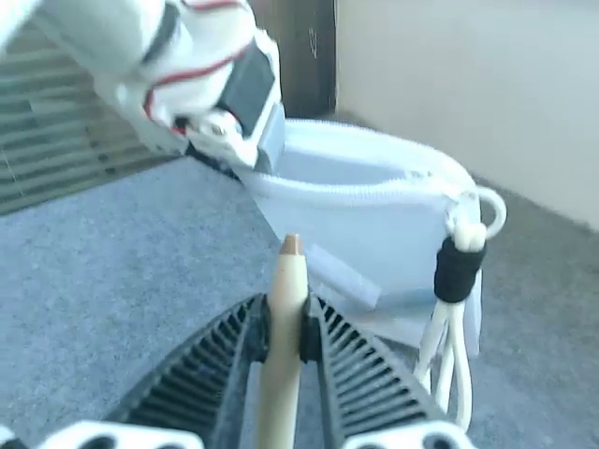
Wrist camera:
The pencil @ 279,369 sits 0.128 m from the camera.
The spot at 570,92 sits 0.457 m from the camera.
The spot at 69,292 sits 0.418 m from the camera.
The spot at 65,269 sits 0.445 m from the camera.
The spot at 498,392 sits 0.312 m from the camera.
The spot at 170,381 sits 0.089 m from the camera.
